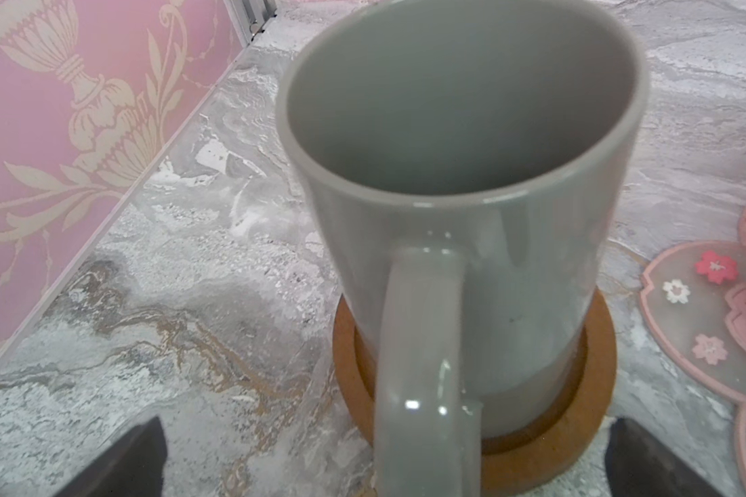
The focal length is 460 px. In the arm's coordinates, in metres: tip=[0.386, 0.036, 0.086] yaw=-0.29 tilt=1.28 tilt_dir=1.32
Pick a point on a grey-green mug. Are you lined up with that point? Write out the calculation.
Grey-green mug: at (464, 206)
Where the gripper would land if lowered vertically: (385, 442)
Error right in the image ≈ 0.020 m
Error up in the image ≈ 0.017 m
Image right, in the arm's axes = (cos(yaw), sin(yaw)) = (cos(-0.29), sin(-0.29)) = (0.958, -0.286)
Image up, in the arm's axes = (-sin(yaw), cos(yaw)) = (0.286, 0.958)
Move = error right × image right + error up × image up = 0.020 × (0.958, -0.286) + 0.017 × (0.286, 0.958) = (0.024, 0.011) m
Goal = tip + move = (0.386, 0.036) + (0.024, 0.011) = (0.410, 0.047) m
Length of the move = √(0.024² + 0.011²) = 0.026 m
Lined up (within 0.02 m)? 0.026 ≥ 0.02, so no
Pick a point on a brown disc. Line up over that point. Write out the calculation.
Brown disc: at (583, 418)
Where the gripper would land if lowered vertically: (385, 442)
Error right in the image ≈ 0.058 m
Error up in the image ≈ 0.025 m
Image right, in the arm's axes = (cos(yaw), sin(yaw)) = (cos(-0.29), sin(-0.29)) = (0.958, -0.286)
Image up, in the arm's axes = (-sin(yaw), cos(yaw)) = (0.286, 0.958)
Move = error right × image right + error up × image up = 0.058 × (0.958, -0.286) + 0.025 × (0.286, 0.958) = (0.063, 0.007) m
Goal = tip + move = (0.386, 0.036) + (0.063, 0.007) = (0.449, 0.043) m
Length of the move = √(0.063² + 0.007²) = 0.063 m
Lined up before moving (within 0.02 m)? 0.063 ≥ 0.02, so no
